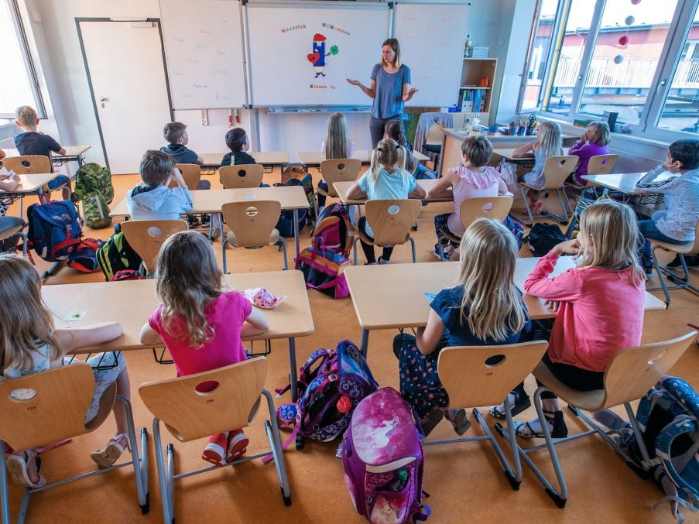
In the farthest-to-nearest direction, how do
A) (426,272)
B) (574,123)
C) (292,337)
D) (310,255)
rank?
(574,123), (310,255), (426,272), (292,337)

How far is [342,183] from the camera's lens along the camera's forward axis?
3.58m

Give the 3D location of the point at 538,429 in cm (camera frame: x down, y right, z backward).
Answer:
(79, 89, -201)

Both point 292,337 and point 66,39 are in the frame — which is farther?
point 66,39

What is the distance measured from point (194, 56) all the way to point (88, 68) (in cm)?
150

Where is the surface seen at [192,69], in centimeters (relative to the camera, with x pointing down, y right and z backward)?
(-255, -209, -559)

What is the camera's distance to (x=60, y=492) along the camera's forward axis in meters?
1.71

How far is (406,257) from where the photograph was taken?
3790 millimetres

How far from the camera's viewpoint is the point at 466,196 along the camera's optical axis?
10.1 ft

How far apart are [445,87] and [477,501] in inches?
233

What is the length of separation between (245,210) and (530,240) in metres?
2.58

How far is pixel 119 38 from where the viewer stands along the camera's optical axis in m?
5.58

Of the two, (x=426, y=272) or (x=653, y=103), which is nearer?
(x=426, y=272)

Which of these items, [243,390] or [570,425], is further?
[570,425]

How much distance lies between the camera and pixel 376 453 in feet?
5.03

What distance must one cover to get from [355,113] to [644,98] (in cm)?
372

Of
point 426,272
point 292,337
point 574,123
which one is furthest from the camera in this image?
point 574,123

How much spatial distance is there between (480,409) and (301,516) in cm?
105

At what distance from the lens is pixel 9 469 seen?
1.58 metres

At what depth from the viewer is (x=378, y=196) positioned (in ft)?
9.99

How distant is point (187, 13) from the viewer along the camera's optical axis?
5308mm

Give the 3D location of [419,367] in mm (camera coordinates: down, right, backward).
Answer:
(419, 280, -1696)

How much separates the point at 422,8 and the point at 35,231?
17.7ft
